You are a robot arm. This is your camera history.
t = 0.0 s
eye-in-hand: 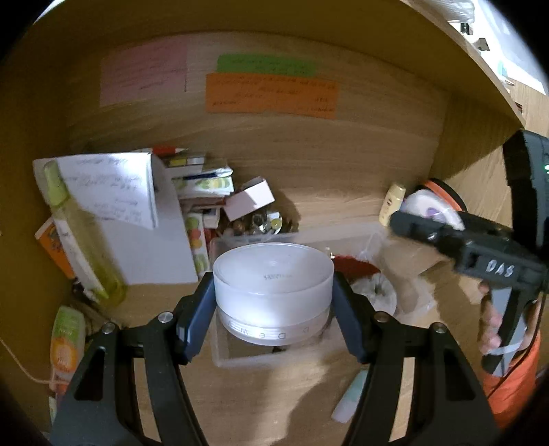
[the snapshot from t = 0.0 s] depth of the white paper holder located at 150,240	0.230 m
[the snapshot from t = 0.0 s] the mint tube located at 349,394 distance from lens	0.164 m
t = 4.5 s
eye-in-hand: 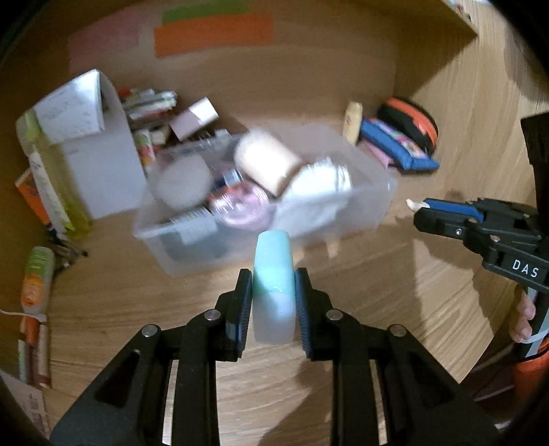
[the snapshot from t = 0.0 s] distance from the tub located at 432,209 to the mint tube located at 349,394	0.221 m
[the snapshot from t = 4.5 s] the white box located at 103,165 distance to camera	0.211 m
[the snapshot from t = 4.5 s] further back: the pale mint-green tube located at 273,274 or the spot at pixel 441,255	The spot at pixel 441,255
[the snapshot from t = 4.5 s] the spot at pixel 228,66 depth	0.286 m
